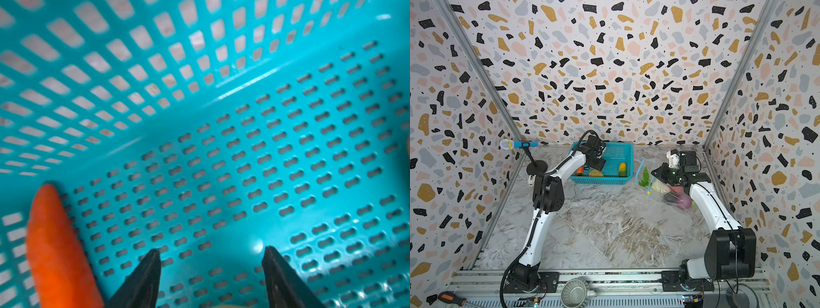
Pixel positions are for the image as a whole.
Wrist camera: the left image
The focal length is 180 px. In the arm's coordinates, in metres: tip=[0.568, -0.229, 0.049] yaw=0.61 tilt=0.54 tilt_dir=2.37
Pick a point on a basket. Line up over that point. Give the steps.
Basket: at (208, 129)
Going straight down, the gripper lands at: (214, 238)
Offset right in the image ≈ -0.004 m
Offset up in the image ≈ 0.071 m
Image right, in the arm's axes = (cos(yaw), sin(yaw)) = (cos(0.61), sin(0.61)) = (0.820, 0.573)
Image up, in the arm's axes = (-sin(yaw), cos(yaw)) = (-0.573, 0.820)
Move = offset right × image right + offset up × image up = -0.004 × (0.820, 0.573) + 0.071 × (-0.573, 0.820) = (-0.044, 0.056) m
Target = tip + move = (0.568, -0.229) + (-0.044, 0.056) = (0.524, -0.173) m
Distance to move = √((-0.044)² + 0.056²) = 0.071 m
Lined up before the move (within 0.02 m)? 0.071 ≥ 0.02, so no
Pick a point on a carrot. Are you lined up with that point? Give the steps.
Carrot: at (54, 244)
Going straight down, the gripper lands at: (214, 238)
Offset right in the image ≈ -0.105 m
Offset up in the image ≈ 0.000 m
Image right, in the arm's axes = (cos(yaw), sin(yaw)) = (cos(0.61), sin(0.61)) = (0.820, 0.573)
Image up, in the arm's axes = (-sin(yaw), cos(yaw)) = (-0.573, 0.820)
Move = offset right × image right + offset up × image up = -0.105 × (0.820, 0.573) + 0.000 × (-0.573, 0.820) = (-0.086, -0.060) m
Target = tip + move = (0.568, -0.229) + (-0.086, -0.060) = (0.482, -0.289) m
Distance to move = √((-0.086)² + (-0.060)²) = 0.105 m
Lined up (within 0.02 m)? 0.105 ≥ 0.02, so no
